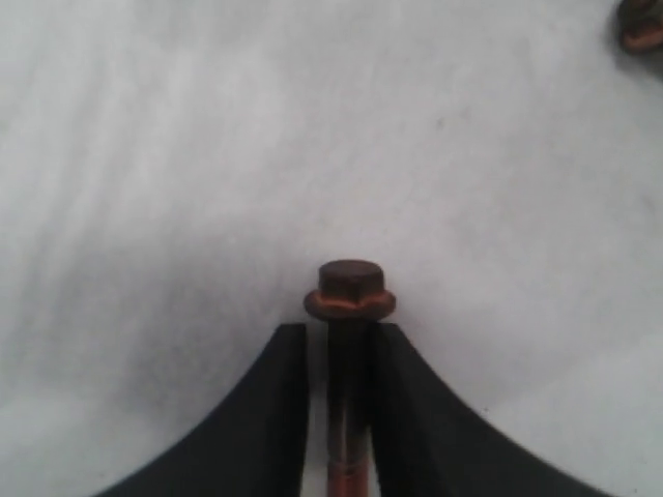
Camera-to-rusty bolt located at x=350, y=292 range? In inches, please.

4.2 inches

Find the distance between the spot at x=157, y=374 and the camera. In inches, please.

4.4 inches

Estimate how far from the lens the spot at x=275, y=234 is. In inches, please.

4.5 inches

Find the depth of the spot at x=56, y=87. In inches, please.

4.0 inches

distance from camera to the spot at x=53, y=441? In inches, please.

4.3 inches

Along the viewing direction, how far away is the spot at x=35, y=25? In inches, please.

3.9 inches

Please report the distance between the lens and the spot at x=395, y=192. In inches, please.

4.7 inches

